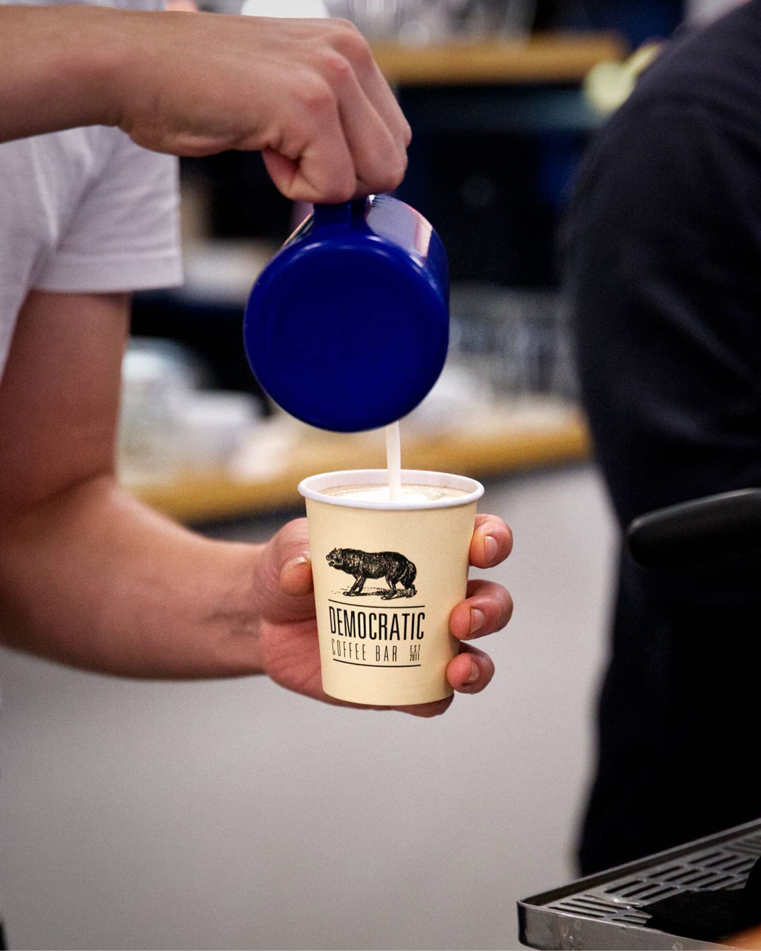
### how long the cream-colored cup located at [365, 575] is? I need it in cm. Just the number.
10

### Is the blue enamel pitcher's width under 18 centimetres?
Yes.

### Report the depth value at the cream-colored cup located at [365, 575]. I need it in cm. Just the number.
74

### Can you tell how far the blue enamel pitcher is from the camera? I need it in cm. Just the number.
71

